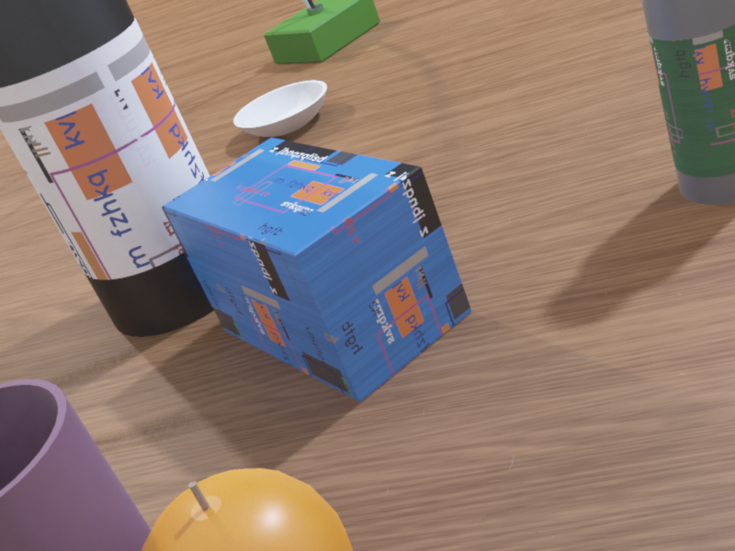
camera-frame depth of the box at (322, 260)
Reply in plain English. The box at (322, 260) sits 39.1 cm from the camera.
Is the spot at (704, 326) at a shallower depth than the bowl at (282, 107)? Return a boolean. True
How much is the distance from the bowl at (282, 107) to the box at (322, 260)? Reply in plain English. A string stretched from the bowl at (282, 107) to the box at (322, 260) would measure 40.9 cm.
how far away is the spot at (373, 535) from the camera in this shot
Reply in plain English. From the lens, the spot at (373, 535) is about 35.0 cm away.
